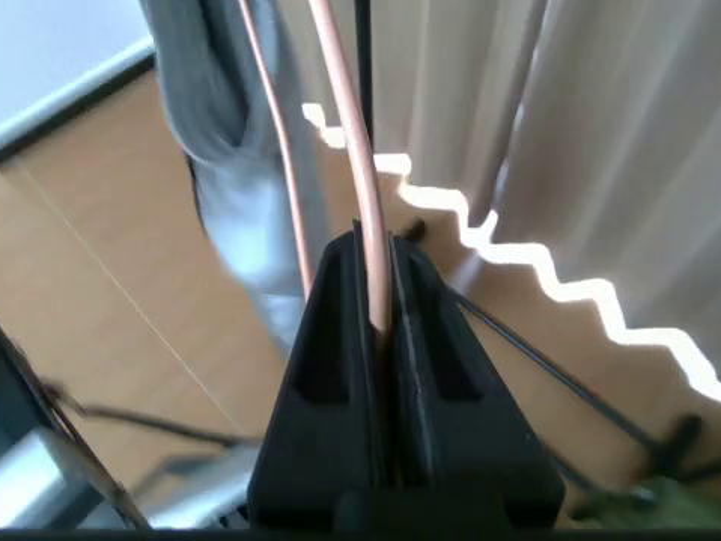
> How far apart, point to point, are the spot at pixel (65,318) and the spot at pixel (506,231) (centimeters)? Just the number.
123.8
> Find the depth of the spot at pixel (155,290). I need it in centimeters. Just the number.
138.1
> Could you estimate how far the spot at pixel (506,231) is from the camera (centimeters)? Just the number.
120.5
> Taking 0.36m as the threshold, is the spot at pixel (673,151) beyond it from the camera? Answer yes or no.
yes
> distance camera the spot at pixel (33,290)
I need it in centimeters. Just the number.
142.8
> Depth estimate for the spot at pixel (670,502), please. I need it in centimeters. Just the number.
53.0
